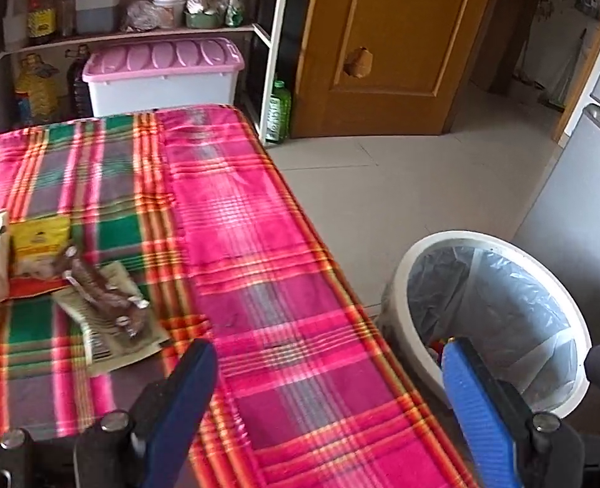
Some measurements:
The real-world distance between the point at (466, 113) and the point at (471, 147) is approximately 0.502 meters.
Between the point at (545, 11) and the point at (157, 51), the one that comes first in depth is the point at (157, 51).
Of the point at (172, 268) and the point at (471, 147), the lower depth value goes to the point at (172, 268).
